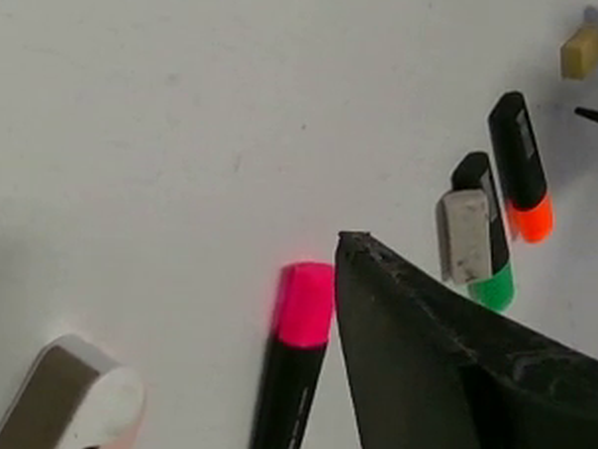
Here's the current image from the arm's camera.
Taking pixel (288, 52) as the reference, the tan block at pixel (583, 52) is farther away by 20.0 cm.
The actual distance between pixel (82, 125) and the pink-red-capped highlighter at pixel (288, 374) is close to 15.4 cm.
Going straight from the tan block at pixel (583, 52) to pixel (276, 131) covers 27.4 cm.
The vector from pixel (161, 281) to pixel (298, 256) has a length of 7.9 cm.
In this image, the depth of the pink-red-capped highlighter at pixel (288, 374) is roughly 33.9 cm.
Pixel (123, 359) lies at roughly 27.4 cm from the camera.
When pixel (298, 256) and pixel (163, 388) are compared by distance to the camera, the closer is pixel (163, 388).
